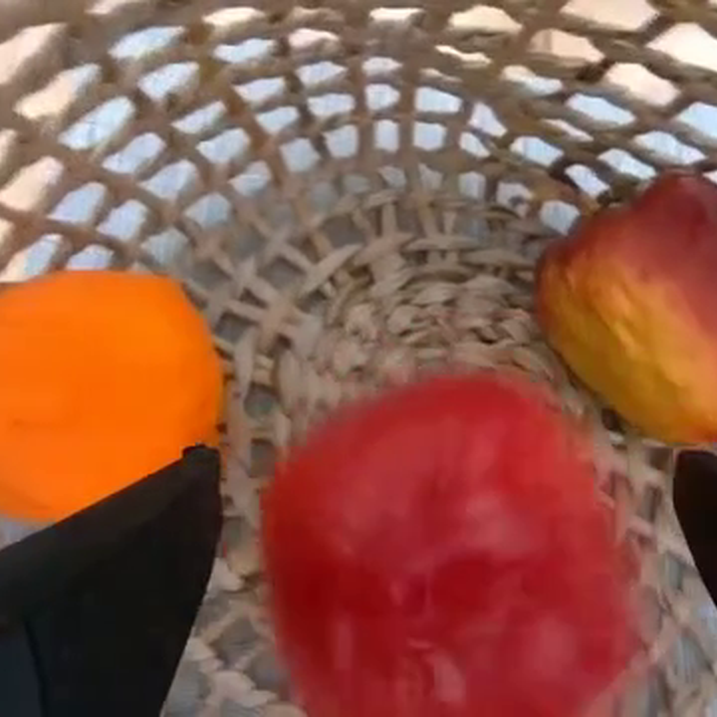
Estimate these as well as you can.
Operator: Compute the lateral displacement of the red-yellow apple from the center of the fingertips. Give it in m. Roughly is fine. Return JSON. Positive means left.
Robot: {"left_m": -0.07}
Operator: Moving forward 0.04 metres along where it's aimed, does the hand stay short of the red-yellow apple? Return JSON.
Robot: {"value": true}
